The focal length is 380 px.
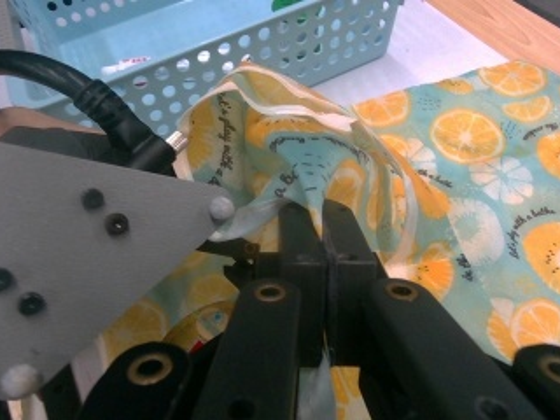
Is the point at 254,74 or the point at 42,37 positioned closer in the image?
the point at 254,74

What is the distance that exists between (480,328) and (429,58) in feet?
0.78

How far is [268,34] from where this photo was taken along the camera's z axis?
26.0 cm

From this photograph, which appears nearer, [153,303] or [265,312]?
[265,312]

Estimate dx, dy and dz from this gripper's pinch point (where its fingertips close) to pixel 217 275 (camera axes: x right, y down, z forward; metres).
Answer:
(-0.045, 0.033, 0.115)

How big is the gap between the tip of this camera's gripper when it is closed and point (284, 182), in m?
0.02

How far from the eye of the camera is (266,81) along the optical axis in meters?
0.13

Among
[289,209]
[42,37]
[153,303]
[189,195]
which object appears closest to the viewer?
[189,195]

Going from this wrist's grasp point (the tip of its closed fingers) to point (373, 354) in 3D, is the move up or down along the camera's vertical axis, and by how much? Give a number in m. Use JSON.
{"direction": "down", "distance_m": 0.022}

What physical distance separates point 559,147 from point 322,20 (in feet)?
0.62

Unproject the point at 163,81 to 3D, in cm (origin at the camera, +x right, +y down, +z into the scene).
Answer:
(-7.7, -8.5, 25.0)

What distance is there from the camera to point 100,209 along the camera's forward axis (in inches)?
3.55

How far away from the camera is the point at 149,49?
37.0cm

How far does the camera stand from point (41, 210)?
0.08 metres

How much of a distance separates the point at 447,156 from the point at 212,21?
26.7 centimetres

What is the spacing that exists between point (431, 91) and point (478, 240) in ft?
0.43

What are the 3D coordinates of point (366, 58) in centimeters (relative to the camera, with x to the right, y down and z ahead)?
(7.5, -13.2, 33.0)

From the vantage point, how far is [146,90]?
0.25 m

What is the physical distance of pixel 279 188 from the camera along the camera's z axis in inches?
5.14

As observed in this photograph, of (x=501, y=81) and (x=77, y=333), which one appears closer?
(x=77, y=333)

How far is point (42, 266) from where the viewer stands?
3.29 inches

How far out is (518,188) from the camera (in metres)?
0.25

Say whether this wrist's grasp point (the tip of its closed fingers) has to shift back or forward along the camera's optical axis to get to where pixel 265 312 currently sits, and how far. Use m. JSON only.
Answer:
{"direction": "back", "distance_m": 0.045}

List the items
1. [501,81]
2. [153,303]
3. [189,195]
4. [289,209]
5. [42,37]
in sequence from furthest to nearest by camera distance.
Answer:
1. [42,37]
2. [501,81]
3. [153,303]
4. [289,209]
5. [189,195]

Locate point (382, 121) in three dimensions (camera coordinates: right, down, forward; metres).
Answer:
(0.078, -0.068, 0.291)

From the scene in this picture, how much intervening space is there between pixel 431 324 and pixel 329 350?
0.03 metres

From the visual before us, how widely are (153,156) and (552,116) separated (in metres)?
0.30
